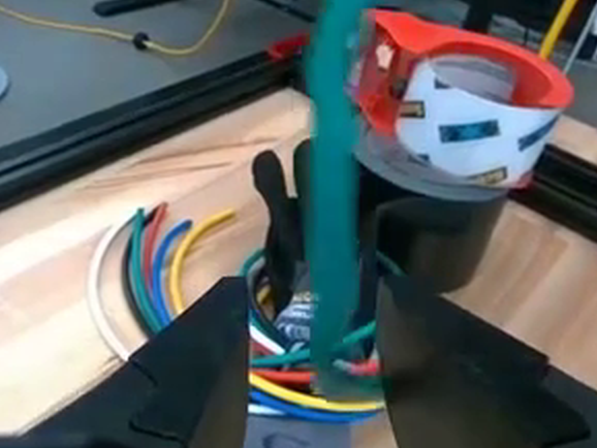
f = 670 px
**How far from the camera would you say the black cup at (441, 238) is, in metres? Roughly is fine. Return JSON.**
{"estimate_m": 0.38}

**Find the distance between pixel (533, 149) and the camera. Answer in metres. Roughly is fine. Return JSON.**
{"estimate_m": 0.38}

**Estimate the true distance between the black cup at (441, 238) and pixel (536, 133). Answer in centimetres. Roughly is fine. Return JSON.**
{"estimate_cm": 8}

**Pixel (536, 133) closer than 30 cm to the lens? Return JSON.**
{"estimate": false}

